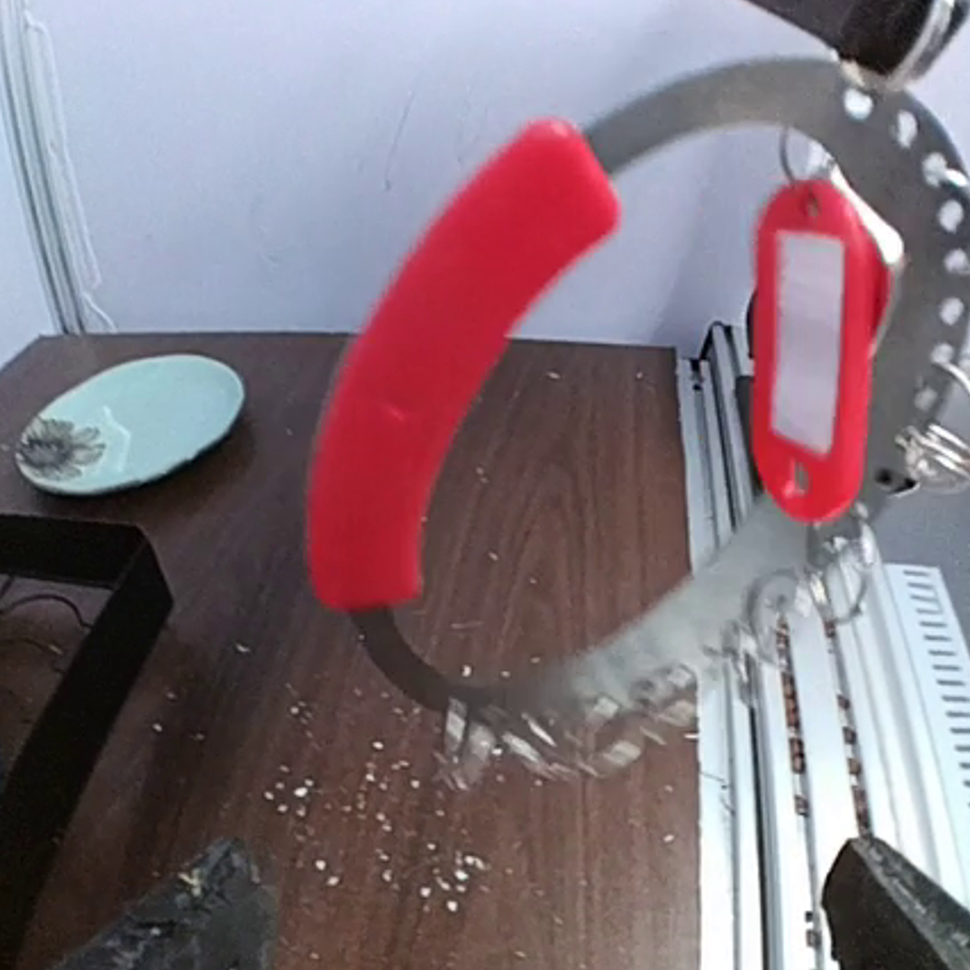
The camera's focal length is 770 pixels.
Side of the red-tagged key seen at (823, 276) the gripper is on (as seen in the image): left
The vertical direction in the image that takes the gripper away from the red-tagged key seen at (823, 276) is down.
